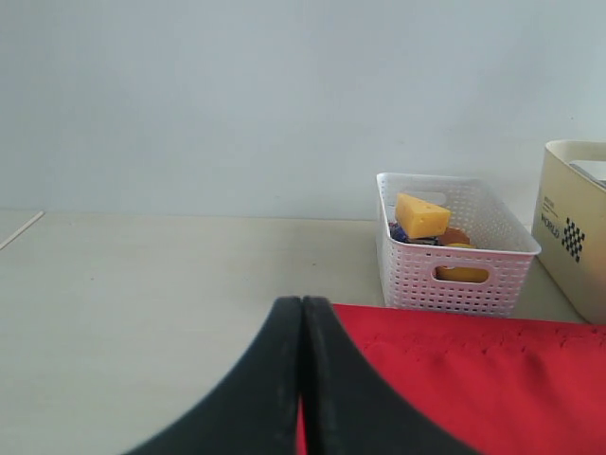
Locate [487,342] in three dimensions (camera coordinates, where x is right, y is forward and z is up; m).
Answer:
(0.173, 0.437, -0.127)

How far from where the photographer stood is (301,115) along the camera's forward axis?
2.054 ft

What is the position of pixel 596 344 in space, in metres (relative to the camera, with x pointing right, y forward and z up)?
(0.273, 0.435, -0.128)

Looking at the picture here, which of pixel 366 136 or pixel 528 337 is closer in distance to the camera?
pixel 528 337

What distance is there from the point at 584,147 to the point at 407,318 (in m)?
0.351

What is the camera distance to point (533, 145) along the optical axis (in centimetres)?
64.2

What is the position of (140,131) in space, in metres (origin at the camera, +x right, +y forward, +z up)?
(-0.219, 0.638, 0.102)

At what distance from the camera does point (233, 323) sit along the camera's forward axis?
46.2 cm

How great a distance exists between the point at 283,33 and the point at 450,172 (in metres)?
0.296

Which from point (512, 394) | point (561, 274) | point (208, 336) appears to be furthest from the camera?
point (561, 274)

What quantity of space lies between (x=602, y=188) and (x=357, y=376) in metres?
0.448

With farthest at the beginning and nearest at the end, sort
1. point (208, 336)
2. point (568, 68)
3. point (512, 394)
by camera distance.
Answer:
point (568, 68), point (208, 336), point (512, 394)

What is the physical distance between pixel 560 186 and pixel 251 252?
1.202 feet

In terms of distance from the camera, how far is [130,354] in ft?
1.373

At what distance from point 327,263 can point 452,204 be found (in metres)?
0.191

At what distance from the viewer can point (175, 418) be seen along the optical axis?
355 mm

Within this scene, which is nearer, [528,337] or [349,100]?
[528,337]

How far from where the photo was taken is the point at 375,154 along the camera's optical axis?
2.134ft

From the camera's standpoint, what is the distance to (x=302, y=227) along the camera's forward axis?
2.183 ft

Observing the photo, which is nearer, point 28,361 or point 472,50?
point 28,361

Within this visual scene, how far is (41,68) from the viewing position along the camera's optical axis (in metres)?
0.604

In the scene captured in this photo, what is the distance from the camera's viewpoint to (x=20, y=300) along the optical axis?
1.607 ft

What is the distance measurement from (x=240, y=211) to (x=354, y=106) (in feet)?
0.738
